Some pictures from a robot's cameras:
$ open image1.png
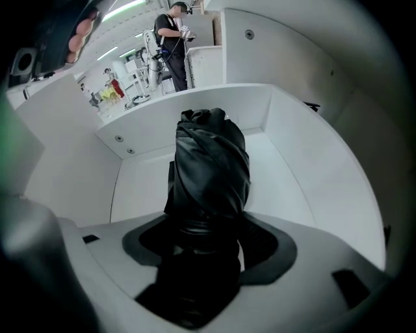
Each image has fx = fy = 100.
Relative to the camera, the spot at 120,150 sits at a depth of 0.140 metres.
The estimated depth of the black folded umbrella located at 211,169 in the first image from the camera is 0.077 metres.
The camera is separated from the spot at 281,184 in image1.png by 0.119 metres.
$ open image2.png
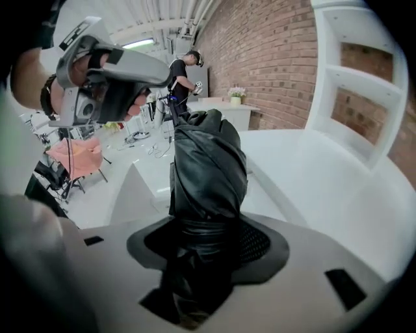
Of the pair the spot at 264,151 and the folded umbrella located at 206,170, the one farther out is the spot at 264,151.
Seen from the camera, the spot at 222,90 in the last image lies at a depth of 1.314 metres.
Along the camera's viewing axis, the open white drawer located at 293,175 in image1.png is 0.123 metres out.
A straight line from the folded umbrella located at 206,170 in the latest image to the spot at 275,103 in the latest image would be 0.884 metres long.
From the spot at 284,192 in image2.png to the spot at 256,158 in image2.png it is 0.059 metres.
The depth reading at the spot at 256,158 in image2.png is 0.128 metres.
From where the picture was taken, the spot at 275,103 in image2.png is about 0.608 metres away.
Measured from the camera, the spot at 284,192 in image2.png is 0.083 metres away.
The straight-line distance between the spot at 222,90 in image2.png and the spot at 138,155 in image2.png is 1.795 metres.
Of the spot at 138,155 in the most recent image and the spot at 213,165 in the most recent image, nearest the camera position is the spot at 213,165 in the most recent image.
